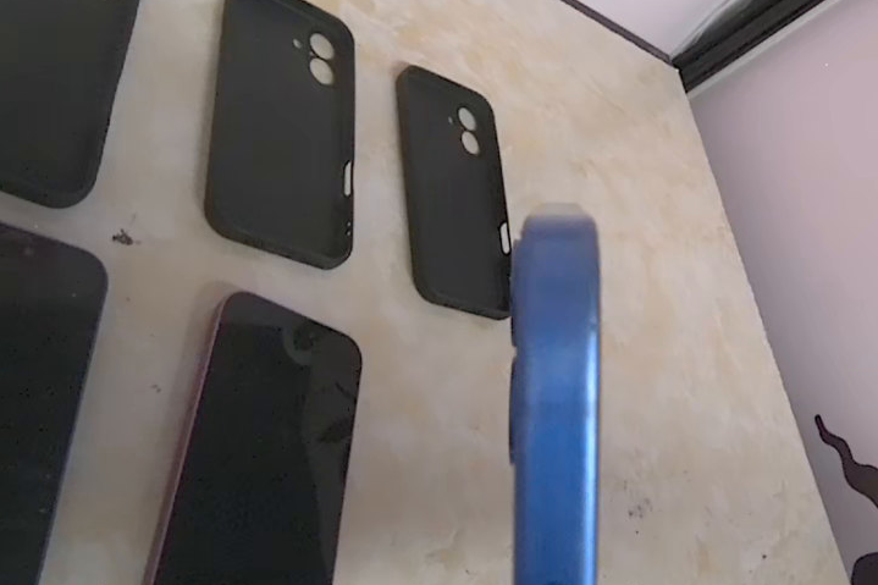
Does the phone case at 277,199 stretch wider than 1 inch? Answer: yes
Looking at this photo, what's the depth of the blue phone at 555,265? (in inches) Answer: 3.0 inches
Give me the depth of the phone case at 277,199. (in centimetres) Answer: 39.4 centimetres
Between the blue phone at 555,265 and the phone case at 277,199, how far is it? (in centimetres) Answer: 34.3 centimetres
